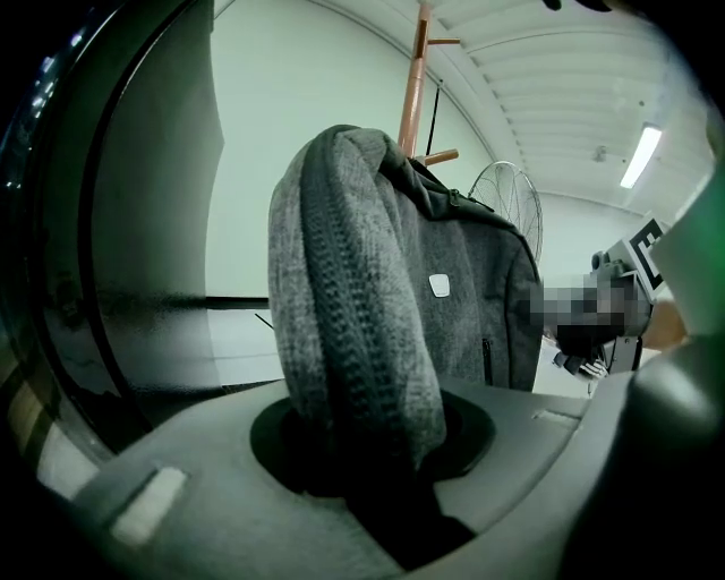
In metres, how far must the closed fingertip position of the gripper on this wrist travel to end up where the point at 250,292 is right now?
0.94

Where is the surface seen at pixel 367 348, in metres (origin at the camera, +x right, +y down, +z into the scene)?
(0.001, 0.026, 0.071)

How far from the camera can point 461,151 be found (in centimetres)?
134.5

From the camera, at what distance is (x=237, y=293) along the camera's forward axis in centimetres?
77.9

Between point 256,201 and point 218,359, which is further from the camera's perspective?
point 256,201

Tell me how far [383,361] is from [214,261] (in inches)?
37.79

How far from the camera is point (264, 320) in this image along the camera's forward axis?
33.58 inches

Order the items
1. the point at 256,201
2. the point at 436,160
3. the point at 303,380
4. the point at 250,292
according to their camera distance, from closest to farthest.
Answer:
the point at 303,380 → the point at 436,160 → the point at 256,201 → the point at 250,292

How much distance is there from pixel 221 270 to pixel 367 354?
954mm

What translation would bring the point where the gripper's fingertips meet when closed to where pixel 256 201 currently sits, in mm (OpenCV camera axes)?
(-528, -469, 583)

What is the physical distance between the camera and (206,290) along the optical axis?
0.68m

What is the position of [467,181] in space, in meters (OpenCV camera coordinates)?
(1.121, -1.152, 1.529)

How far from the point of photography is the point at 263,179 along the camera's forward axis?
67.4 cm

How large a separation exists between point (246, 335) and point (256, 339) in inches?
2.21

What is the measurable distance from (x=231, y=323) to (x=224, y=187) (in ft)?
2.20

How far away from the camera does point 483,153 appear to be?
1.59 m

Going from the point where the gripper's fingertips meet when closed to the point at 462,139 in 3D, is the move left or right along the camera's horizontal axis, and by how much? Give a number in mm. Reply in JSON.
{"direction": "right", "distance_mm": 1020}

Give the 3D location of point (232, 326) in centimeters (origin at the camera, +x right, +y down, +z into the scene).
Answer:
(-67.7, 20.5, 74.1)

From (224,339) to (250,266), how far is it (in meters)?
0.38

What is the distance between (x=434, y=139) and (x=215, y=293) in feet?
6.24

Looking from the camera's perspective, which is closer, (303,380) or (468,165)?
(303,380)

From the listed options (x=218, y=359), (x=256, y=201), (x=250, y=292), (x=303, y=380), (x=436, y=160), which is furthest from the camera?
(x=250, y=292)

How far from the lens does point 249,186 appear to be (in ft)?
2.14

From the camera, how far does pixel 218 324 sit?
2.296 ft

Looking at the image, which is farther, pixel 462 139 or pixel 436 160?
pixel 462 139

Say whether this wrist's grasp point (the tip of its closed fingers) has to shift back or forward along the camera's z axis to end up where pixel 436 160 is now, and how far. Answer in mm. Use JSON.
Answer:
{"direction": "forward", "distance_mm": 130}

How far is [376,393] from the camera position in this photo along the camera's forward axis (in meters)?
0.07
